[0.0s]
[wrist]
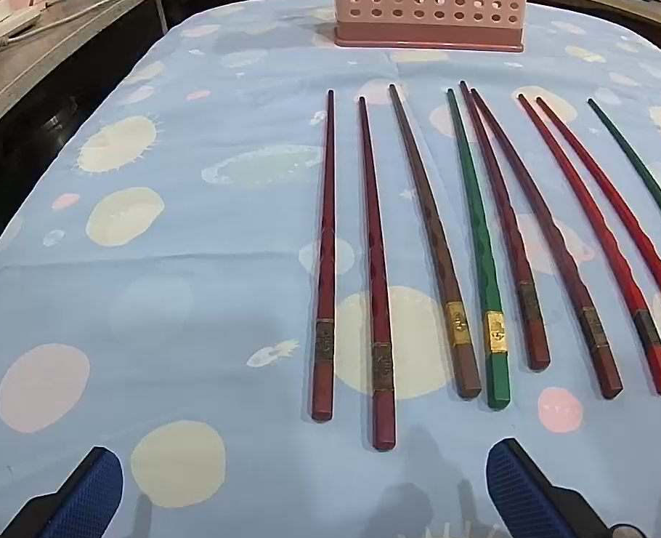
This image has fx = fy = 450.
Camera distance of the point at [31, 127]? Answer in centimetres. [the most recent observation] Roughly 47.7 centimeters
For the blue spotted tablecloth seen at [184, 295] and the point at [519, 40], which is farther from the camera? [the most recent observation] The point at [519, 40]
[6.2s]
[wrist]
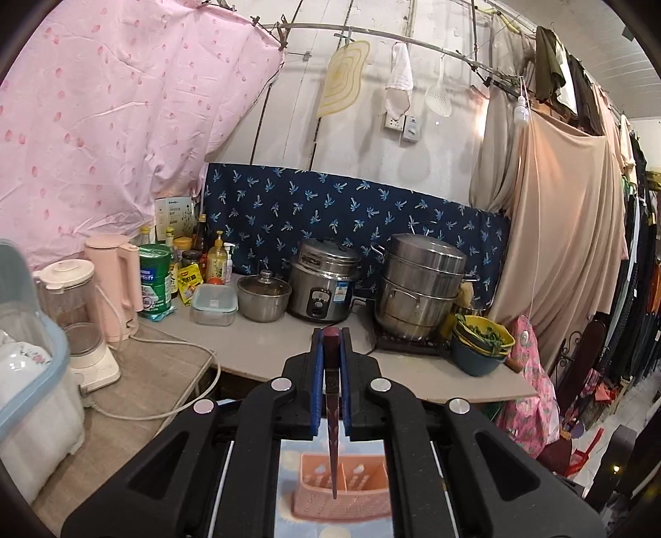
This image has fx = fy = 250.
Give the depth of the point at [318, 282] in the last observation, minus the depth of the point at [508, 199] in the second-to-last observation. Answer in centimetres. 60.5 centimeters
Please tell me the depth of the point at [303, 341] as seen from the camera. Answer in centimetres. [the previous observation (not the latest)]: Roughly 17.1 centimeters
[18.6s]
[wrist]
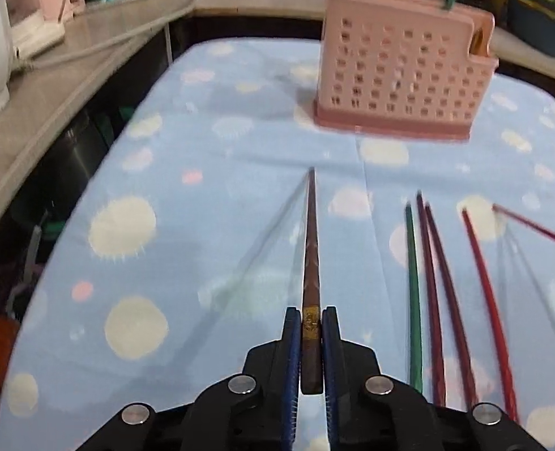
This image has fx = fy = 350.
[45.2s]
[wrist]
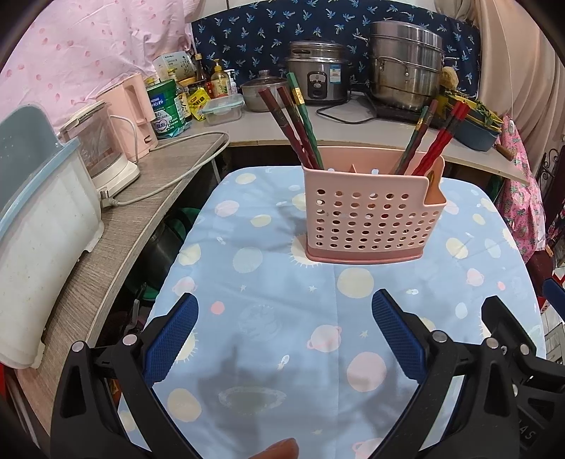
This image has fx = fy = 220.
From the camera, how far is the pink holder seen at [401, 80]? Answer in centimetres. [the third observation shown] Roughly 30.2 centimeters
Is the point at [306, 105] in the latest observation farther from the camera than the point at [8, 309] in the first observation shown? Yes
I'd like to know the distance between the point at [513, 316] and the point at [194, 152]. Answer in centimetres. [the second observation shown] Roughly 158.2 centimeters
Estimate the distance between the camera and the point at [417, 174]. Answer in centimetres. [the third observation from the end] Roughly 110.4 centimeters
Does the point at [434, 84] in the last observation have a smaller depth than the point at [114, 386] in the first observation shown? No
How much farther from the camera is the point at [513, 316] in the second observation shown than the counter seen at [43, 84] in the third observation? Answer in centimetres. 66.9 centimeters
